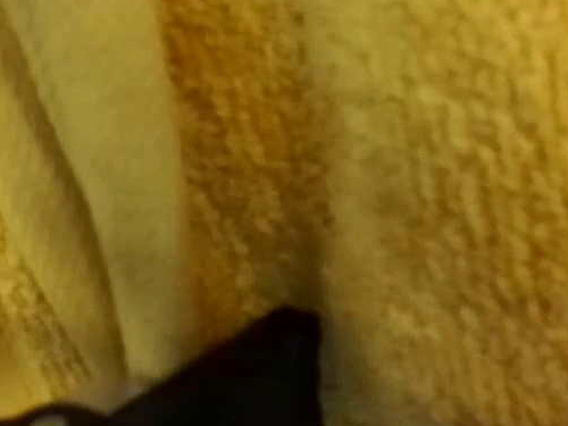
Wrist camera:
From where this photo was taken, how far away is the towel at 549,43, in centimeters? About 10.2 cm
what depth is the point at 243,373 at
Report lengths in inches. About 4.3 in
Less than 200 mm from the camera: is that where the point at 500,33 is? Yes
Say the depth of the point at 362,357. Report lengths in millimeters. About 119 mm
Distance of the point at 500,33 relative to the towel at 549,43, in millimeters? About 6 mm
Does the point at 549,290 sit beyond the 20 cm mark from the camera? No
